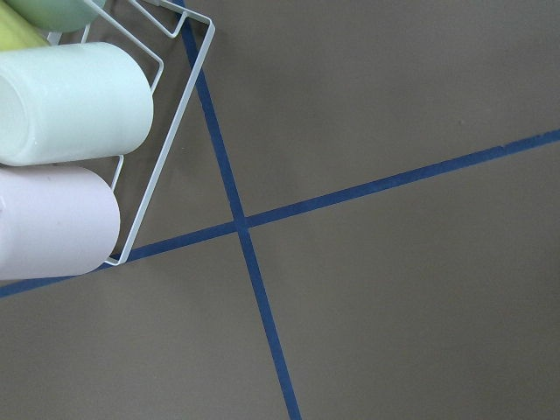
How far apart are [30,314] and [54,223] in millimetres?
198

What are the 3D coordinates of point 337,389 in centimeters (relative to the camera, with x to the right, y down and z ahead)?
(5.0, 15.6, 35.8)

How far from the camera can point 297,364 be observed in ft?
1.180

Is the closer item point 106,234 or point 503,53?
point 106,234

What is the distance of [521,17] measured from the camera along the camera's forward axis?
345mm

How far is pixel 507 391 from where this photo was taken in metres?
0.351

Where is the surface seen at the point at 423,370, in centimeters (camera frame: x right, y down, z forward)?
(12.4, 13.8, 35.4)

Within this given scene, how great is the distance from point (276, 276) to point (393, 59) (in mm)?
214

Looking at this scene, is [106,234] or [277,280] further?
[277,280]

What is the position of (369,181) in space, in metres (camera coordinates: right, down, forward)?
(0.078, -0.027, 0.354)

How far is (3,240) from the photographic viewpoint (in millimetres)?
204

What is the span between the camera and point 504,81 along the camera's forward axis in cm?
34.7

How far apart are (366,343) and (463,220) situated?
0.136 metres

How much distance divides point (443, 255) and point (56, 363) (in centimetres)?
36.0

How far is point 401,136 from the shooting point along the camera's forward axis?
13.86 inches

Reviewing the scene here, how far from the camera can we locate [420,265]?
1.158ft

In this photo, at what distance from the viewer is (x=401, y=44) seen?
0.351 m

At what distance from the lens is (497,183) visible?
1.144 ft

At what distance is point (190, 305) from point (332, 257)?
0.134 meters

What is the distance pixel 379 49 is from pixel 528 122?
14.2cm
